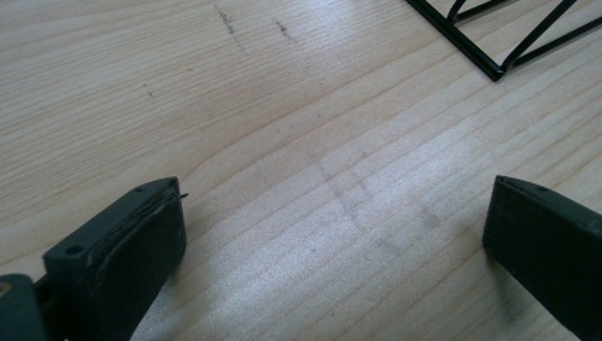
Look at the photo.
Q1. depth from camera for the spot at pixel (x=2, y=210)
Use mm. Answer in JSON.
A1. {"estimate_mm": 105}

Q2. Find which of the spot at pixel (x=154, y=282) and the spot at pixel (x=222, y=53) lies farther from the camera. Answer in JSON.
A2. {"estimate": "spot at pixel (x=222, y=53)"}

Q3. What is the range offset of the spot at pixel (x=331, y=66) behind the spot at pixel (x=381, y=263) in mm? Answer in JSON.
A3. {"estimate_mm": 36}

Q4. What is the direct line distance between the spot at pixel (x=381, y=263) and the spot at pixel (x=154, y=282) in mm? Answer in JSON.
A4. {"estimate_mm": 64}

Q5. Estimate the distance between the camera and the spot at pixel (x=3, y=114). Use mm. Answer in JSON.
A5. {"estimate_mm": 123}

